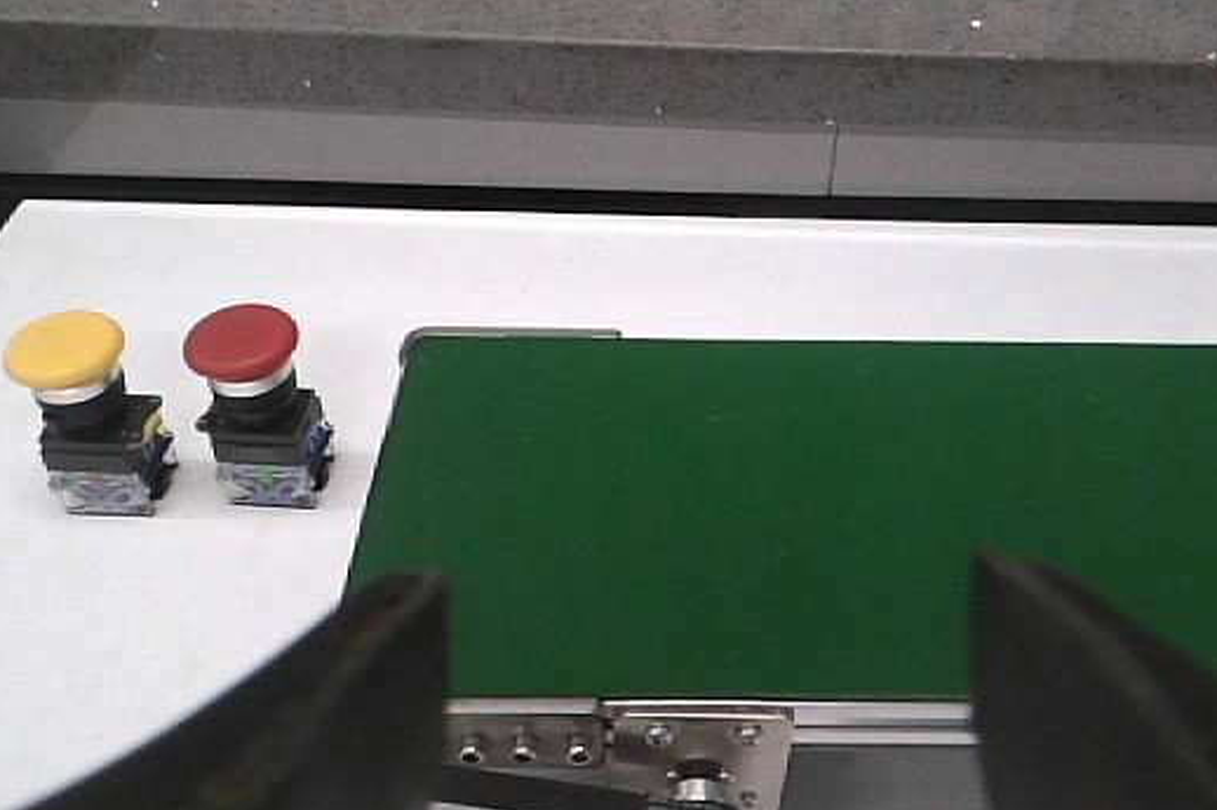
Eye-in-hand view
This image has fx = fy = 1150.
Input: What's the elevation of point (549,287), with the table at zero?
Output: 0.0 cm
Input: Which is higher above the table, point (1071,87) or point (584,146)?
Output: point (1071,87)
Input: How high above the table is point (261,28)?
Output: 9.5 cm
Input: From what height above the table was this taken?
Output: 34.1 cm
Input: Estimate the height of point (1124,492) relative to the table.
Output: 6.5 cm
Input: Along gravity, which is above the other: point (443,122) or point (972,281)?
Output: point (443,122)
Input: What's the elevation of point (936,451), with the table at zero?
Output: 6.6 cm
